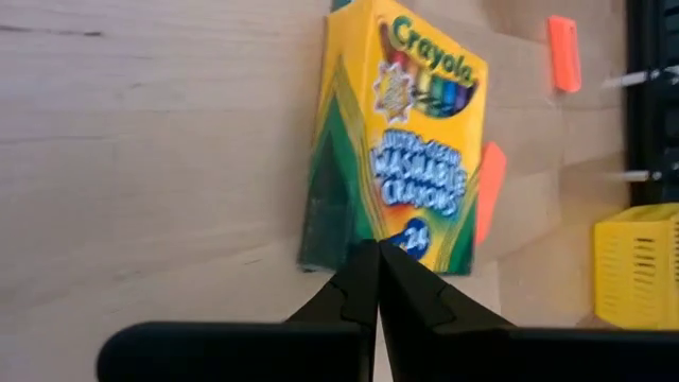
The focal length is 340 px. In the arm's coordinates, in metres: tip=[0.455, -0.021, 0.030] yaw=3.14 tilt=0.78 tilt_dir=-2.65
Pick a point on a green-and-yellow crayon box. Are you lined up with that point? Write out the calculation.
Green-and-yellow crayon box: pixel (397, 143)
Spot straight below the gripper: (343, 248)
Error right in the picture: about 0.019 m
Error up in the picture: about 0.037 m
Picture right, in the arm's axes = (cos(yaw), sin(yaw)) = (cos(3.14), sin(3.14)) = (-1.000, 0.002)
Picture up, in the arm's axes = (-sin(yaw), cos(yaw)) = (-0.002, -1.000)
Move = error right * picture right + error up * picture up = 0.019 * (-1.000, 0.002) + 0.037 * (-0.002, -1.000) = (-0.019, -0.037) m
Target = tip + move = (0.455, -0.021) + (-0.019, -0.037) = (0.436, -0.058) m
Distance to move = sqrt((-0.019)^2 + (-0.037)^2) = 0.042 m
Lined up (within 0.02 m)? 0.042 >= 0.02, so no
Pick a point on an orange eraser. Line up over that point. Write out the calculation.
Orange eraser: pixel (493, 159)
Spot straight below the gripper: (343, 248)
Error right in the picture: about 0.113 m
Error up in the picture: about 0.037 m
Picture right, in the arm's axes = (cos(yaw), sin(yaw)) = (cos(3.14), sin(3.14)) = (-1.000, 0.002)
Picture up, in the arm's axes = (-sin(yaw), cos(yaw)) = (-0.002, -1.000)
Move = error right * picture right + error up * picture up = 0.113 * (-1.000, 0.002) + 0.037 * (-0.002, -1.000) = (-0.113, -0.037) m
Target = tip + move = (0.455, -0.021) + (-0.113, -0.037) = (0.342, -0.058) m
Distance to move = sqrt((-0.113)^2 + (-0.037)^2) = 0.119 m
Lined up already (within 0.02 m)? 0.119 >= 0.02, so no
